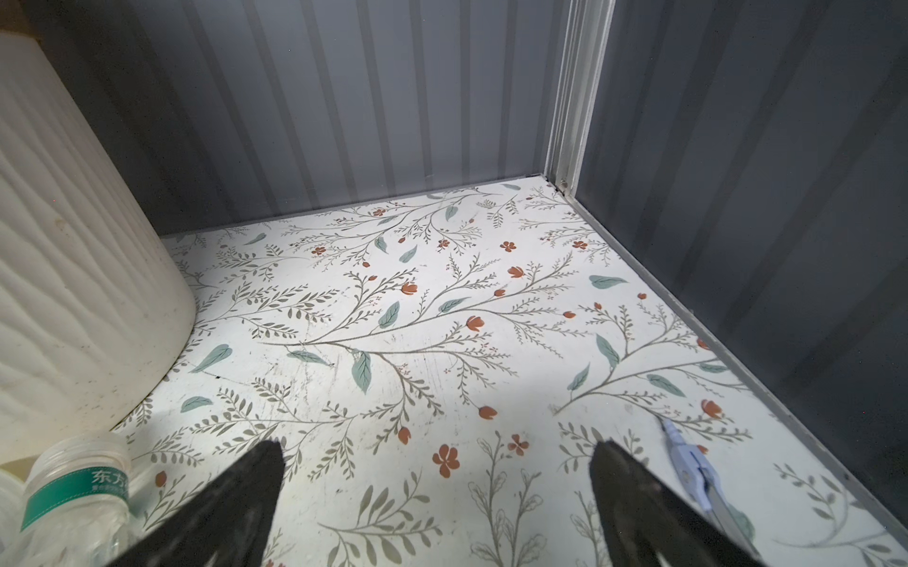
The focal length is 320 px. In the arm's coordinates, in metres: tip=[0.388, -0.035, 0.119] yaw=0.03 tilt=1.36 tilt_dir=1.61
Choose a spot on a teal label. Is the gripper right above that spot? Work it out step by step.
Teal label: at (90, 481)
Spot straight below the gripper: (446, 558)
Offset right in the image ≈ -0.189 m
Offset up in the image ≈ 0.029 m
Image right, in the arm's axes = (cos(yaw), sin(yaw)) = (cos(0.03), sin(0.03)) = (1.000, 0.030)
Image up, in the arm's axes = (-sin(yaw), cos(yaw)) = (-0.030, 1.000)
Move = offset right × image right + offset up × image up = -0.189 × (1.000, 0.030) + 0.029 × (-0.030, 1.000) = (-0.190, 0.023) m
New position = tip + move = (0.388, -0.035) + (-0.190, 0.023) = (0.198, -0.012) m
Length of the move = √((-0.190)² + 0.023²) = 0.191 m
Lined up (within 0.02 m)? 0.191 ≥ 0.02, so no
